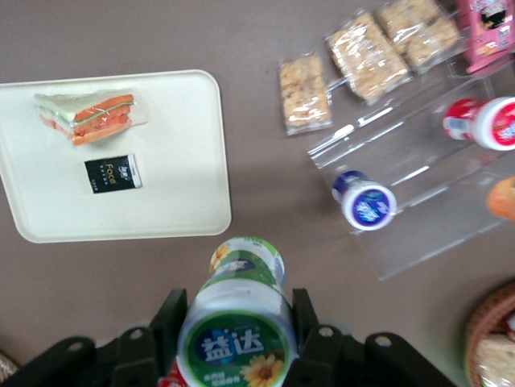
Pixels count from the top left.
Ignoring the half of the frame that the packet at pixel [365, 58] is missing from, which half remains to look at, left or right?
Right.
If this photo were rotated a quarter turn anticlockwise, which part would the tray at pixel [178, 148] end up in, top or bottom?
Bottom.
